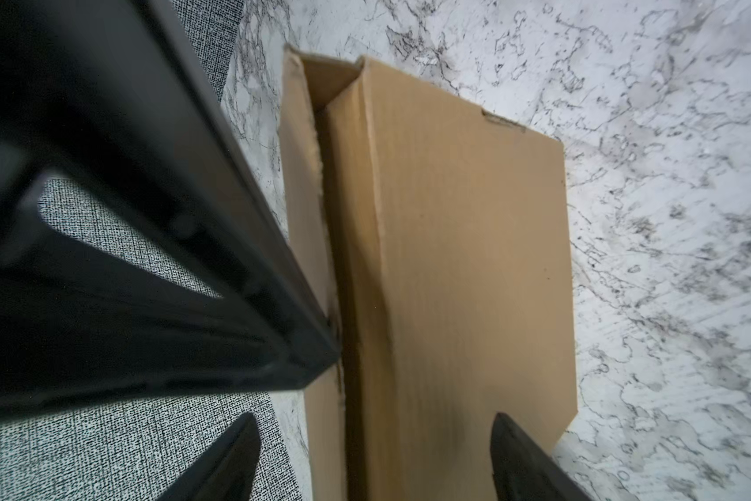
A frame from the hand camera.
To face the box at [424, 187] head-on, the hand should translate 2cm right and 7cm up.
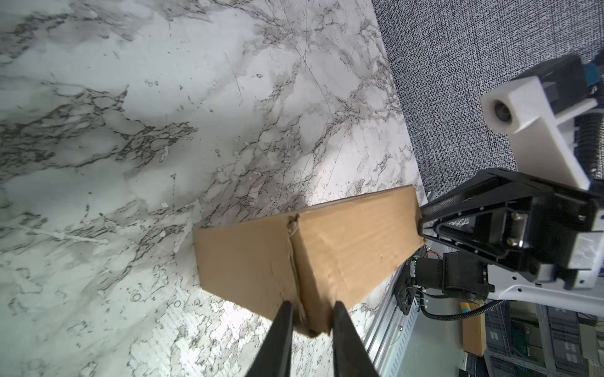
To face the tan corrugated-cardboard paper box at [315, 255] head-on, the hand should translate 0cm right and 3cm up.
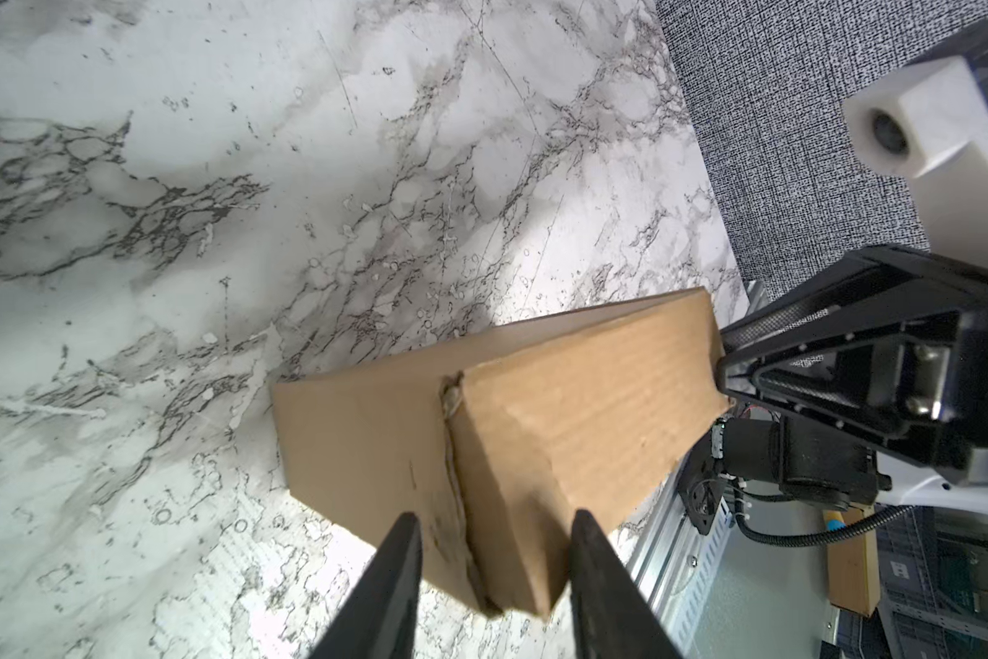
To face the tan corrugated-cardboard paper box at [512, 425] head-on, the hand should translate 1cm right and 3cm up.
